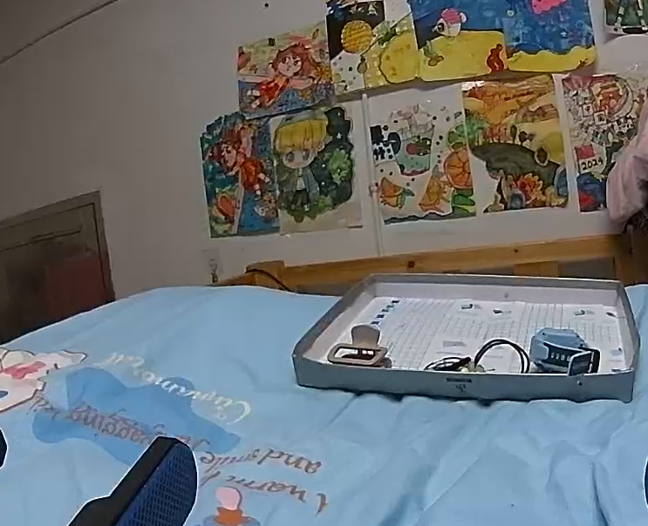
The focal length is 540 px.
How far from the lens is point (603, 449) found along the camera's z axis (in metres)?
0.323

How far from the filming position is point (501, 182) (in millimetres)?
1375

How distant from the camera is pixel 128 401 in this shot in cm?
50.6

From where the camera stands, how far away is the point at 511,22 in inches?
51.50

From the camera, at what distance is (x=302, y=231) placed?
1587 millimetres

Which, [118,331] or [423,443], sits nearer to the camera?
[423,443]

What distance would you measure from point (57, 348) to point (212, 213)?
106.7cm

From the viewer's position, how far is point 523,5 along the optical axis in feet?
4.232

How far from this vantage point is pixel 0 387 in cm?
49.0

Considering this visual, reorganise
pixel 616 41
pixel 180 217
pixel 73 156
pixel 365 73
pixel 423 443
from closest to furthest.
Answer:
pixel 423 443 → pixel 616 41 → pixel 365 73 → pixel 180 217 → pixel 73 156

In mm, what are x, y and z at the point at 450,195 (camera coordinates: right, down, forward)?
(339, -185, 1427)

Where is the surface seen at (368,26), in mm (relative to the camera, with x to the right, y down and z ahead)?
(107, -682, 1447)

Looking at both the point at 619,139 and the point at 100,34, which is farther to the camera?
the point at 100,34

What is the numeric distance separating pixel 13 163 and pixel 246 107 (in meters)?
1.188

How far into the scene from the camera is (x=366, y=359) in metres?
0.549

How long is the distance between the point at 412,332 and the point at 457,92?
96.6cm

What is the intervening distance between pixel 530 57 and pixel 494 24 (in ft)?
0.450

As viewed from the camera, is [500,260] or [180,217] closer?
[500,260]

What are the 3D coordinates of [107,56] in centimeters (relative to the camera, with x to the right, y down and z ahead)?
(-82.4, -76.1, 178.4)

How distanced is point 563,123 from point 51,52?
1.932 meters

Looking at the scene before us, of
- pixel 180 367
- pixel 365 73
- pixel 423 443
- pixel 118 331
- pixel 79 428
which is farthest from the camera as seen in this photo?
pixel 365 73

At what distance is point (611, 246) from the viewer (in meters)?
1.247

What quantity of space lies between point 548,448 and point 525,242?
1.096 metres
